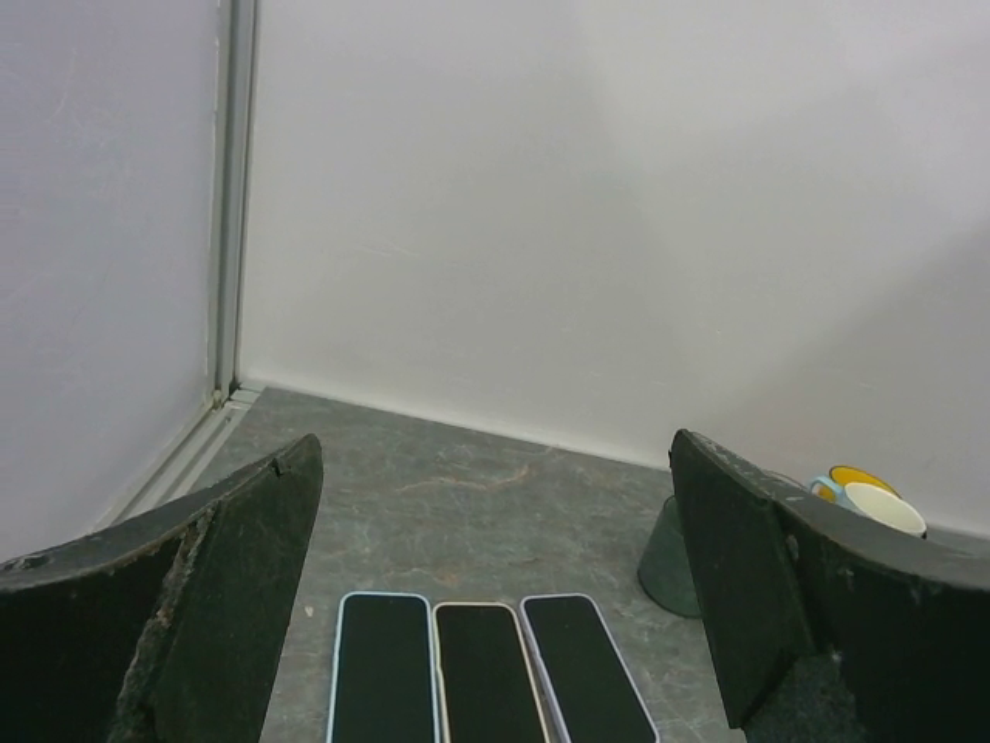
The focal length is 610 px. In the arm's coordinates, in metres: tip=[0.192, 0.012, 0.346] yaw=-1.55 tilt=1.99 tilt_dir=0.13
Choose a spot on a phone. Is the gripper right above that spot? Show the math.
Phone: at (596, 703)
Where the gripper would land: below the picture
Error right in the picture ≈ 0.156 m
Error up in the picture ≈ 0.188 m
Picture right, in the arm's axes = (cos(yaw), sin(yaw)) = (cos(-1.55), sin(-1.55)) = (0.021, -1.000)
Picture up, in the arm's axes = (-sin(yaw), cos(yaw)) = (1.000, 0.021)
Move = error right · picture right + error up · picture up = 0.156 · (0.021, -1.000) + 0.188 · (1.000, 0.021) = (0.191, -0.152) m
New position = tip + move = (0.192, 0.012) + (0.191, -0.152) = (0.383, -0.140) m
Length of the move = √(0.191² + (-0.152)²) = 0.244 m
Lined up (within 0.02 m)? 0.244 ≥ 0.02, so no
